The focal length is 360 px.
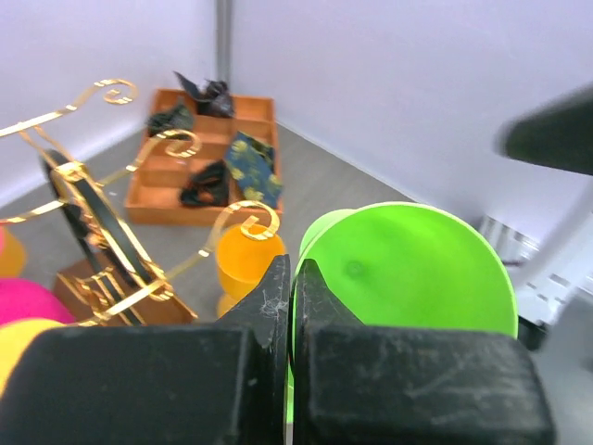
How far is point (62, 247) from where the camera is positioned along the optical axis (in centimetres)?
57.6

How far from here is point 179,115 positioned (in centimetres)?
70.4

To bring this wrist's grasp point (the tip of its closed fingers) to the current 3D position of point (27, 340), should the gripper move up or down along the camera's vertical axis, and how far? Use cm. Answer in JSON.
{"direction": "down", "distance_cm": 5.9}

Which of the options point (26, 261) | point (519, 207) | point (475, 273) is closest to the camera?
point (475, 273)

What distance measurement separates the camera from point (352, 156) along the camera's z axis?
87.9 centimetres

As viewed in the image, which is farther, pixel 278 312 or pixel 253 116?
pixel 253 116

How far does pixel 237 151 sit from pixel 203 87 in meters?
0.358

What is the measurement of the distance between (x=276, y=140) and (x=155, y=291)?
1.705ft

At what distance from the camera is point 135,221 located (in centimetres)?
62.0

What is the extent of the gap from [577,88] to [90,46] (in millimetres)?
800

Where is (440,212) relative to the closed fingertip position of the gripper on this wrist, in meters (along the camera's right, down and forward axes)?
(0.052, -0.021, -0.024)

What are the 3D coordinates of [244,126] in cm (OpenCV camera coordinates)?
(-11.3, -21.1, 78.5)

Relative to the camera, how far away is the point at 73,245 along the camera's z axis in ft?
1.911

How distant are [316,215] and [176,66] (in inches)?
18.37

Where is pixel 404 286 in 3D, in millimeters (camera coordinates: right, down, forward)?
(51, 30, 171)

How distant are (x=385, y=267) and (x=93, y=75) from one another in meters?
0.691

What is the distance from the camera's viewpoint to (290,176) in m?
0.759

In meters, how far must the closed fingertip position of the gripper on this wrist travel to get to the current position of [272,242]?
0.314

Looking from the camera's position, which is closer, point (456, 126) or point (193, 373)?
point (193, 373)

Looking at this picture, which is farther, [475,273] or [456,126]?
[456,126]

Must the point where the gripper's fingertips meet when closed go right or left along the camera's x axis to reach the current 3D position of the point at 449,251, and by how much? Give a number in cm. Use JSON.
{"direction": "right", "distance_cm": 6.2}

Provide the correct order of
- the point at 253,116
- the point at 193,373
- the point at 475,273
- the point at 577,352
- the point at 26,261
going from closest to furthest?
the point at 193,373, the point at 475,273, the point at 26,261, the point at 577,352, the point at 253,116

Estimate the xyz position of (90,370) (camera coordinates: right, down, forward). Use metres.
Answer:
(-0.018, 0.013, 0.031)

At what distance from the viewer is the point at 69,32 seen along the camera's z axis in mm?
578

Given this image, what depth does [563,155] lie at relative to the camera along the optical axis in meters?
0.134

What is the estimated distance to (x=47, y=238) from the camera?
582 millimetres

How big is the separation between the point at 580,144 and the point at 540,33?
0.552 meters
